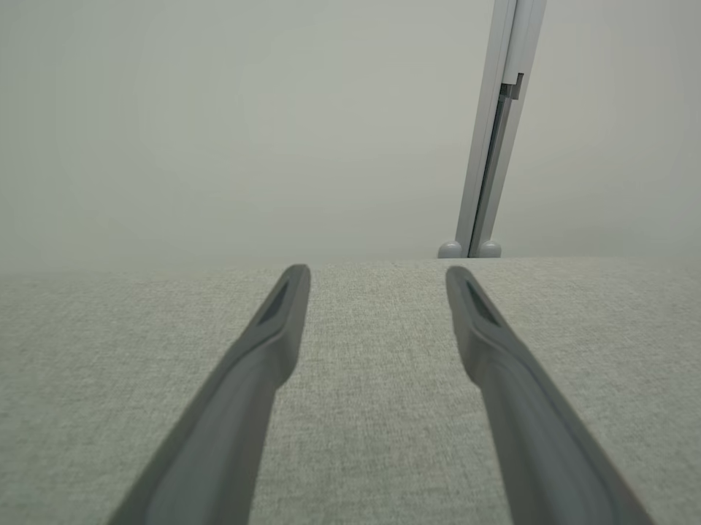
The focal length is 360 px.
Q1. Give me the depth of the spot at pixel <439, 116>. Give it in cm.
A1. 49.4 cm

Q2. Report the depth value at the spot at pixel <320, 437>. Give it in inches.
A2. 5.6 in

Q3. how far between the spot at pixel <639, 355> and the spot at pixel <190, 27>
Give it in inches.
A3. 21.7 in

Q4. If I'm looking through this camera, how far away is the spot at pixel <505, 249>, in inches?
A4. 24.1 in

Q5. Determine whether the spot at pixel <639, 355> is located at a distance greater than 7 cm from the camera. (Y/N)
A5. Y

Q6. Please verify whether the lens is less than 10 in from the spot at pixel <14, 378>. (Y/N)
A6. Y

